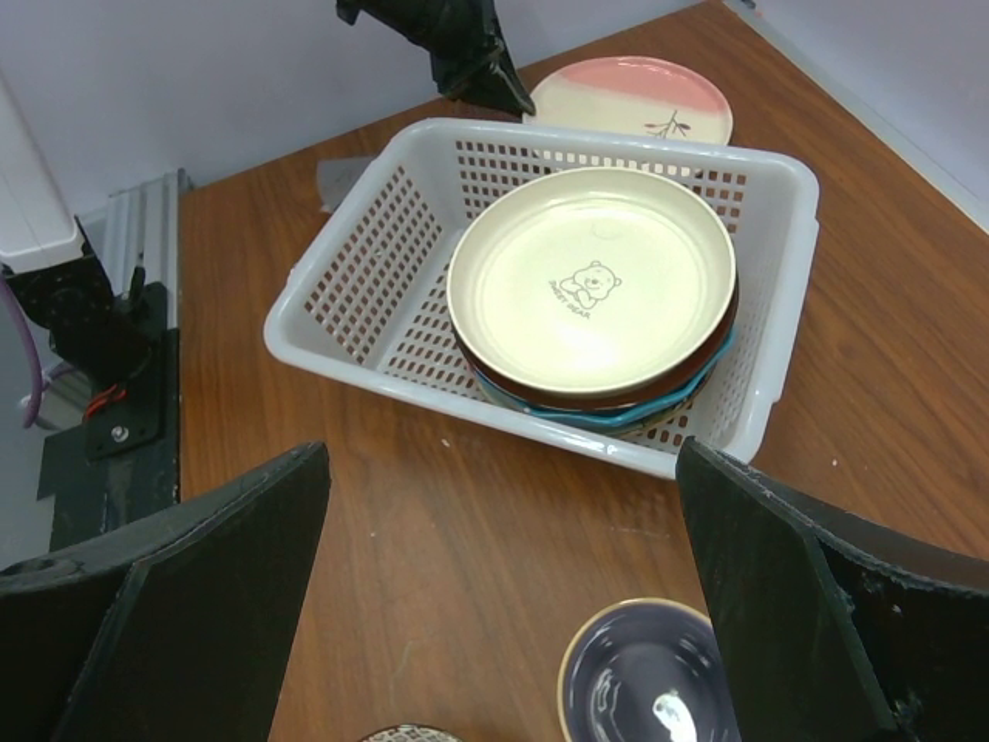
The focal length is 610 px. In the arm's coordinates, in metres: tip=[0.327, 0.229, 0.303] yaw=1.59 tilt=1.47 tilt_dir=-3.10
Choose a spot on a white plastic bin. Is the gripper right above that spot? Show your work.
White plastic bin: pixel (359, 317)
Where the gripper would land: (583, 657)
Offset right in the picture ~ -0.166 m
Offset up in the picture ~ 0.259 m
Picture right, in the arm's axes = (cos(yaw), sin(yaw)) = (cos(1.59), sin(1.59)) = (-0.019, 1.000)
Picture up, in the arm's axes = (-sin(yaw), cos(yaw)) = (-1.000, -0.019)
Move = offset right * picture right + offset up * picture up = -0.166 * (-0.019, 1.000) + 0.259 * (-1.000, -0.019) = (-0.256, -0.171) m
Target = tip + move = (0.327, 0.229) + (-0.256, -0.171) = (0.071, 0.058) m
Length of the move = sqrt((-0.256)**2 + (-0.171)**2) = 0.308 m
Lined up (within 0.02 m)? 0.308 >= 0.02, so no
